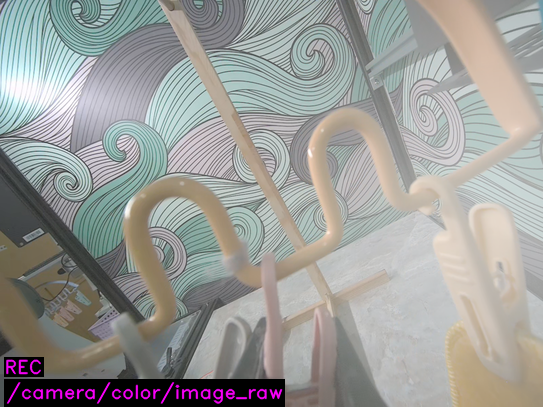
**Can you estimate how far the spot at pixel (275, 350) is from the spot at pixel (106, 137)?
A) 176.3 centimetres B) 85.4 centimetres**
B

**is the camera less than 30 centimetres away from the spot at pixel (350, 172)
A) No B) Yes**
A

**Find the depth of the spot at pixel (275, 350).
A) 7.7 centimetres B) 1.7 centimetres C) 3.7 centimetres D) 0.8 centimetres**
A

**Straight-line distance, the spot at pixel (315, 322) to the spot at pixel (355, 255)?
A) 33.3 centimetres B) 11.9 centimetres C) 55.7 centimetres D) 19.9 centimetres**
C

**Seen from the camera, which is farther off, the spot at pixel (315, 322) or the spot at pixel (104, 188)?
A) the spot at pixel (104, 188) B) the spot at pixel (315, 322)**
A

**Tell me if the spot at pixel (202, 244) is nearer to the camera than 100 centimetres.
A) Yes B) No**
A

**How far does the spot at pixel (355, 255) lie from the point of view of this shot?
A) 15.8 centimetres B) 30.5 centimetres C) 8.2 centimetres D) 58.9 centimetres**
D

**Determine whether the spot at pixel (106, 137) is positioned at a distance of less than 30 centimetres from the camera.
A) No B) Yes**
A

